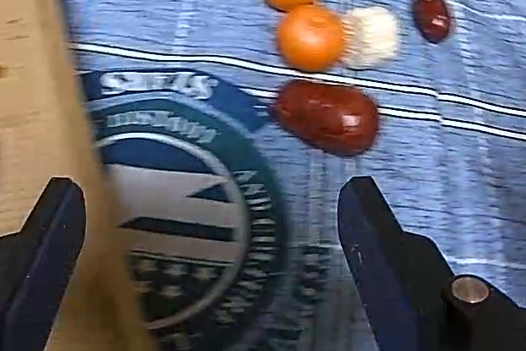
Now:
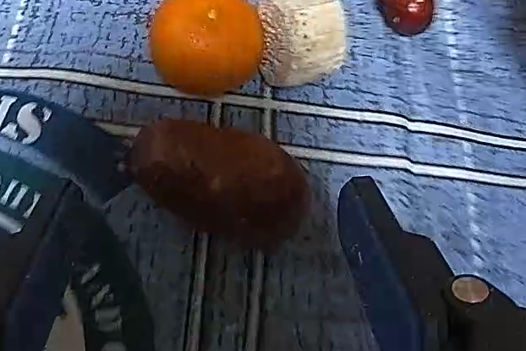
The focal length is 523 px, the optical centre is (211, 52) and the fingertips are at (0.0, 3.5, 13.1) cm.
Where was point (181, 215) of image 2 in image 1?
[302, 142]
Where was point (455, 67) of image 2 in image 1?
[468, 63]
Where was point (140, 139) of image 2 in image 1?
[273, 98]
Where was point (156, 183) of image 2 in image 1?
[285, 124]
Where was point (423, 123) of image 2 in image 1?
[448, 95]
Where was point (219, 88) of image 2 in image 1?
[319, 70]
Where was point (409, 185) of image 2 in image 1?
[440, 130]
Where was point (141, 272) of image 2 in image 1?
[279, 176]
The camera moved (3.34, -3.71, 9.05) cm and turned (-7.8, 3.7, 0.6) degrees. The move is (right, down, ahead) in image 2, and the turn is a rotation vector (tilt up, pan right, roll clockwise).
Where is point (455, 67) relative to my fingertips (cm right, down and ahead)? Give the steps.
In image 1: (468, 63)
Lens distortion: significant, but it mostly cancels in the depth
Without the rotation = (468, 63) rotated by (7.8, -3.7, -0.6) degrees = (429, -10)
Parallax in y = -10 - 67 = -77 px
Pixels from centre = -10 - 52 = -62 px
Depth = (focal length * move down - pixels from centre * move ahead) / parallax = (523 * (-3.71) - (-62) * 9.05) / (-77) = (-1940.33 - (-561.1)) / (-77) = -1379.23 / (-77) = 17.9 cm
Right of the camera ≈ 9.1 cm
Down from the camera ≈ 0.5 cm
From the fingertips = (right, down, depth) - fingertips = (9.1, 0.5, 17.9) - (0.0, 3.5, 13.1) = (9.1, -3.0, 4.8) cm
Would closing now pinch that exact spot? no
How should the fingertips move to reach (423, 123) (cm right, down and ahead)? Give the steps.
In image 1: (448, 95)
Lens distortion: significant, but it mostly cancels in the depth
Without the rotation = (448, 95) rotated by (7.8, -3.7, -0.6) degrees = (408, 21)
Parallax in y = 21 - 123 = -102 px
Pixels from centre = 21 - 52 = -31 px
Depth = (focal length * move down - pixels from centre * move ahead) / parallax = (523 * (-3.71) - (-31) * 9.05) / (-102) = (-1940.33 - (-280.55)) / (-102) = -1659.78 / (-102) = 16.3 cm
Right of the camera ≈ 7.1 cm
Down from the camera ≈ 2.3 cm
From the fingertips = (right, down, depth) - fingertips = (7.1, 2.3, 16.3) - (0.0, 3.5, 13.1) = (7.1, -1.2, 3.2) cm
Would closing now pinch that exact spot? no
